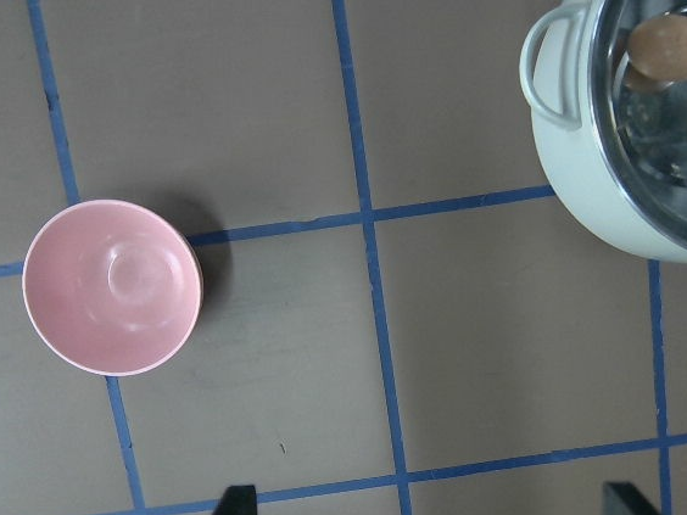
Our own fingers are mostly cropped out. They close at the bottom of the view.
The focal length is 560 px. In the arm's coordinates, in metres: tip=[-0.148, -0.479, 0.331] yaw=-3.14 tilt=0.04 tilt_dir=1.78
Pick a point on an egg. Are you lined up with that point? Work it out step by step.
Egg: at (672, 48)
Going straight down, the gripper lands at: (393, 306)
Offset right in the picture ≈ 0.195 m
Offset up in the picture ≈ 0.194 m
Picture right, in the arm's axes = (cos(yaw), sin(yaw)) = (cos(-3.14), sin(-3.14)) = (-1.000, -0.002)
Picture up, in the arm's axes = (-sin(yaw), cos(yaw)) = (0.002, -1.000)
Move = offset right * picture right + offset up * picture up = 0.195 * (-1.000, -0.002) + 0.194 * (0.002, -1.000) = (-0.195, -0.194) m
New position = tip + move = (-0.148, -0.479) + (-0.195, -0.194) = (-0.343, -0.673) m
Distance to move = sqrt((-0.195)^2 + (-0.194)^2) = 0.275 m
Lined up (within 0.02 m)? 0.275 >= 0.02, so no
